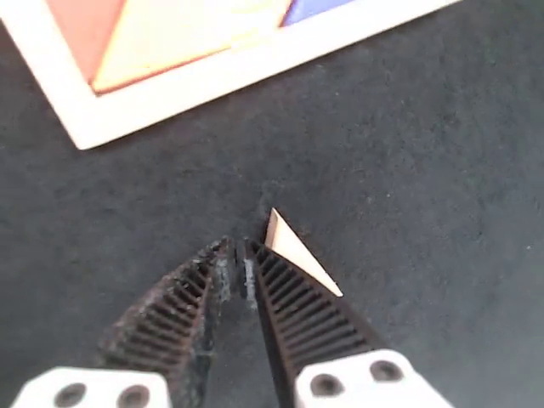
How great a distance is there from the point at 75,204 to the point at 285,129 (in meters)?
0.067

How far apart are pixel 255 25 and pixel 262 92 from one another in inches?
0.75

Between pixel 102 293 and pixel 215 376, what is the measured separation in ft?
0.211

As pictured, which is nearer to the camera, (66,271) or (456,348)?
(66,271)

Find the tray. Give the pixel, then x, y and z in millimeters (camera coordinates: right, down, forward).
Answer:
(255, 73), at (-3, -36, 112)

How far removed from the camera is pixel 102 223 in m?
0.115

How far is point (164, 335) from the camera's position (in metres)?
0.086

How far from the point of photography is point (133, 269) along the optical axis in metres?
0.126

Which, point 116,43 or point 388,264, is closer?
point 116,43

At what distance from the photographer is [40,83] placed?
0.092 m

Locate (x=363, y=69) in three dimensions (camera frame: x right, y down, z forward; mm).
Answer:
(32, -43, 128)

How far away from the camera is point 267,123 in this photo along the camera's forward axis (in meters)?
0.122

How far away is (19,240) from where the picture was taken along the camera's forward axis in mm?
108

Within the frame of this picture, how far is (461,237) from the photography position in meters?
0.187

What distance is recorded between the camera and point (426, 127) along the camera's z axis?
0.489 feet

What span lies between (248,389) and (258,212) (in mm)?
89

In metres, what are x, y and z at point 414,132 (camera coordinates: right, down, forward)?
(0.056, -0.025, 0.148)
